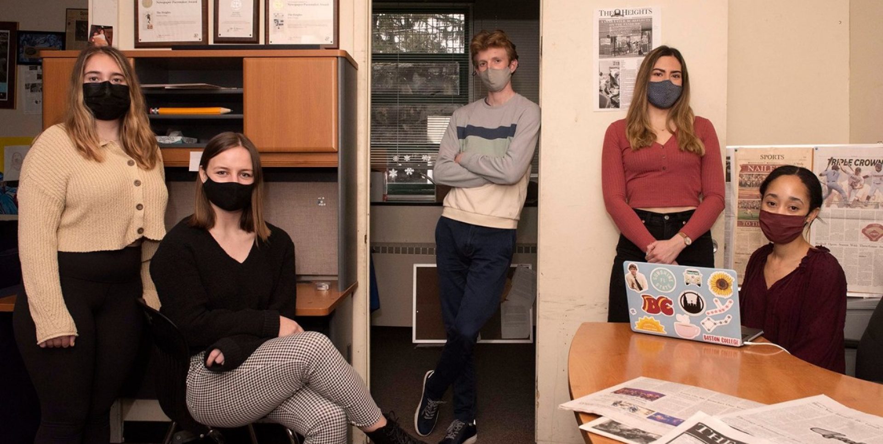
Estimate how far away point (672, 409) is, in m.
1.157
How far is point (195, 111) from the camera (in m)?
2.576
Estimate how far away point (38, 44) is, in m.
4.406
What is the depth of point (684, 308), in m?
1.611
